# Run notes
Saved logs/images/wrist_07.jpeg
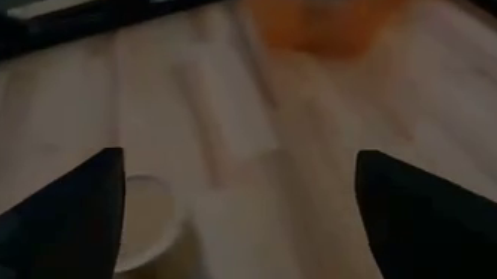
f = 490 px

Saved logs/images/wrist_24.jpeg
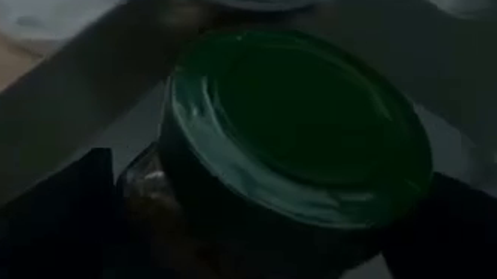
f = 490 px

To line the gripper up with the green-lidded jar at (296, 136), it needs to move 4 mm to the right.
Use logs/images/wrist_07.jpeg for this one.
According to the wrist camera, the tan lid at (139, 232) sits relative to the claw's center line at 78 mm down.
